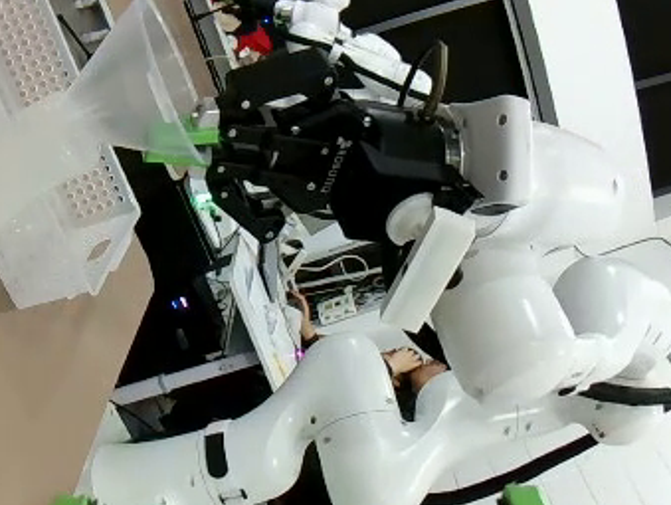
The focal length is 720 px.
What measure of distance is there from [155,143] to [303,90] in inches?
3.40

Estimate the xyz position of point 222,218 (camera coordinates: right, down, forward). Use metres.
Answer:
(-0.316, -0.097, 2.000)

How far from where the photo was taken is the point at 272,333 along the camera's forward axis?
2199mm

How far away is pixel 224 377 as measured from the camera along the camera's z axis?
103.47 inches

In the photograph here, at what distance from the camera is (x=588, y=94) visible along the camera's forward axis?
439.3 cm

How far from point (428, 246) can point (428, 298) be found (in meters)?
0.036

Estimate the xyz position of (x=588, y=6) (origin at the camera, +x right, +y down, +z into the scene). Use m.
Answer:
(1.594, -1.559, 4.161)

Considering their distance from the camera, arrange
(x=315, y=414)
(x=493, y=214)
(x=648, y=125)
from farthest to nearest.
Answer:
(x=648, y=125), (x=315, y=414), (x=493, y=214)

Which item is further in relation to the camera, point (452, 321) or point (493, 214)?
point (452, 321)

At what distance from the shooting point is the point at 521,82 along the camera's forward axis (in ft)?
15.096

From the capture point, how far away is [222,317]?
2767mm

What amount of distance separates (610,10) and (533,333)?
14.232 ft

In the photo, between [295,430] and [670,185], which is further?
[670,185]

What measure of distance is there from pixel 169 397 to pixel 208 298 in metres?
0.425

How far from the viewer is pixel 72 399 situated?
0.601 metres

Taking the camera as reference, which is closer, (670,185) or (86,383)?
(86,383)

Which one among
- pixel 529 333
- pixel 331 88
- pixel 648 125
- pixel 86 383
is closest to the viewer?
pixel 331 88

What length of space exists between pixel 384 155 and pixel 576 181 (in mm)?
164

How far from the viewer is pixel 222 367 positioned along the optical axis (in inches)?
84.66

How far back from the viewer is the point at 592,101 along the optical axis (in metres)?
4.418

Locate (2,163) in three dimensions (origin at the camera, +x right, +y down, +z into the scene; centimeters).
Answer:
(-17.2, -4.9, 34.5)

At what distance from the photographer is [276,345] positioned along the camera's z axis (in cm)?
218.3

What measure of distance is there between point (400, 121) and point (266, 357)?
5.497 ft
